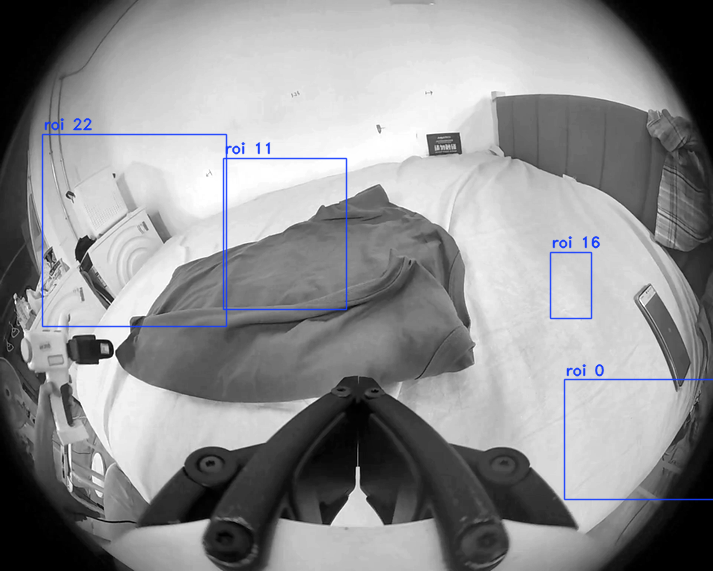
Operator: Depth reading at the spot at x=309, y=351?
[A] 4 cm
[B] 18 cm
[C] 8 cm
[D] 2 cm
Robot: [B]
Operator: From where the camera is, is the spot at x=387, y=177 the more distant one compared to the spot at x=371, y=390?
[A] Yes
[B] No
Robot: [A]
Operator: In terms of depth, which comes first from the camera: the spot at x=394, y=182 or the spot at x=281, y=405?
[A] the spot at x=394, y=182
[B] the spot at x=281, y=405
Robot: [B]
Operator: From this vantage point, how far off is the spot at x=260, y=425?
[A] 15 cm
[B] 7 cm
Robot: [A]
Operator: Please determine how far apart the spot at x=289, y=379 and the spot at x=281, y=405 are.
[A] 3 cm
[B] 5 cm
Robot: [A]
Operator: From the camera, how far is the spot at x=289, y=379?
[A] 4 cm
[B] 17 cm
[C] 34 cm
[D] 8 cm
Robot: [B]
